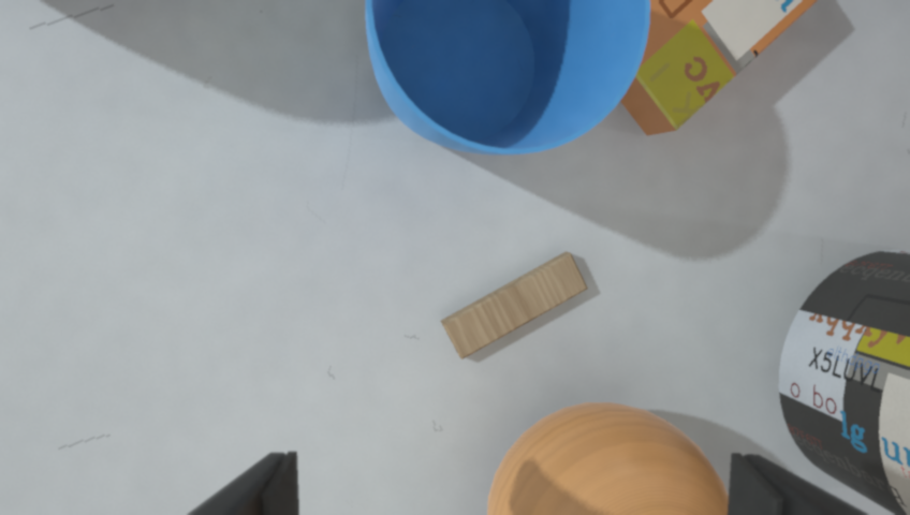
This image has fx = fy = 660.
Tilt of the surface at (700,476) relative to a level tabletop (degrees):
51 deg
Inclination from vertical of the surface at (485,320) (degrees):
90 deg
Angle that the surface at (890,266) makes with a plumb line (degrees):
1 deg
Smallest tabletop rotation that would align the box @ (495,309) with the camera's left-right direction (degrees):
27 deg
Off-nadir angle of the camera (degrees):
12 deg
